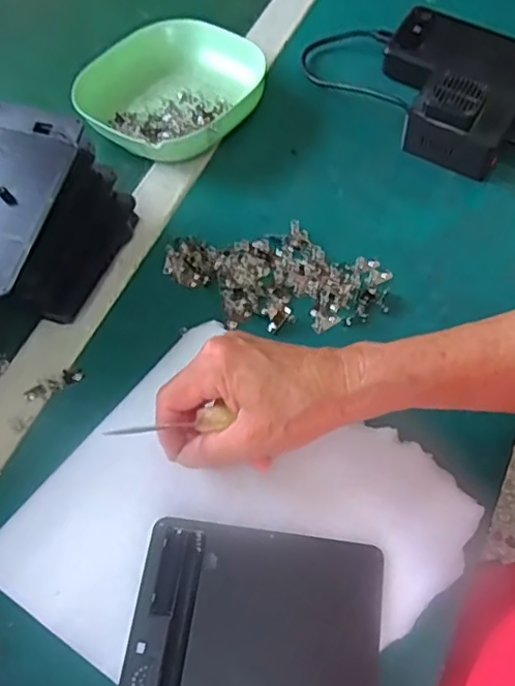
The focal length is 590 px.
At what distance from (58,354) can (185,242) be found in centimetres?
12.7

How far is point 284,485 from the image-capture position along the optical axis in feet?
1.155

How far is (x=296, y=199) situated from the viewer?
1.646 feet

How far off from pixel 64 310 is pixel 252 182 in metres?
0.183

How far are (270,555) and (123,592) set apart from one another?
8.8 cm

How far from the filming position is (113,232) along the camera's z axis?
0.477 metres

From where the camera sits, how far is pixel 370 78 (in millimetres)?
579

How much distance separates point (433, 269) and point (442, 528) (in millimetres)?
205

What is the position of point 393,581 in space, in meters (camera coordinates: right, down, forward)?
(0.081, 0.143, 0.321)

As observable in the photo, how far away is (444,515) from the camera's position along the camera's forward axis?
1.116 feet

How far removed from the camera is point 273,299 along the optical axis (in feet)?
1.470

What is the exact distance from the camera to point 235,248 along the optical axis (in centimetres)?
47.1

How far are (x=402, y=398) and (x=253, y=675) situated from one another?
17.0 cm

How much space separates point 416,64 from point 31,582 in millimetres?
508

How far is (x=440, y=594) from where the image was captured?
0.314m

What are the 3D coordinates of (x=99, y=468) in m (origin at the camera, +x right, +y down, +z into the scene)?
(-0.095, 0.083, 0.368)

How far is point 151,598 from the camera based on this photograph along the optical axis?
0.310 meters

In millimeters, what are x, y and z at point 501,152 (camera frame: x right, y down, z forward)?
(205, -148, 514)
